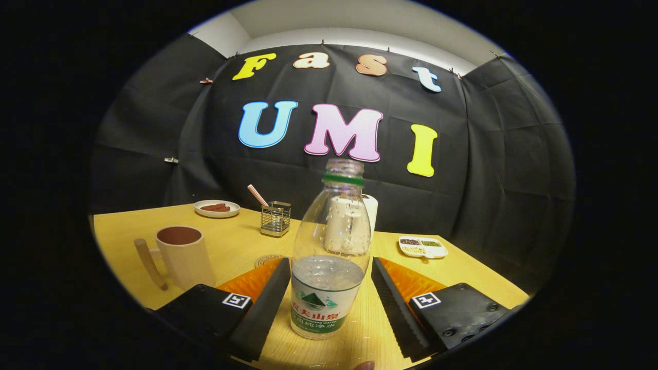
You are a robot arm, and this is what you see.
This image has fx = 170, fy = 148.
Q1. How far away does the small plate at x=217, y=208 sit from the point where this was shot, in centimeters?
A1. 55.8 centimeters, roughly.

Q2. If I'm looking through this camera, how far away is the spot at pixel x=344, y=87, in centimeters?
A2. Roughly 71.1 centimeters from the viewpoint.

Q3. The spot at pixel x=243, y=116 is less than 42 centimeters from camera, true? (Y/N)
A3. N.

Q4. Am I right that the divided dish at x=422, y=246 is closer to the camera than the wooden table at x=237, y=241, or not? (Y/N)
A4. N.

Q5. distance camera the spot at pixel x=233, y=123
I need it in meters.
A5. 0.750 meters or so.

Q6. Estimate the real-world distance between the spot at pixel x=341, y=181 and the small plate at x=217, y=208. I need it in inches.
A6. roughly 25.7 inches

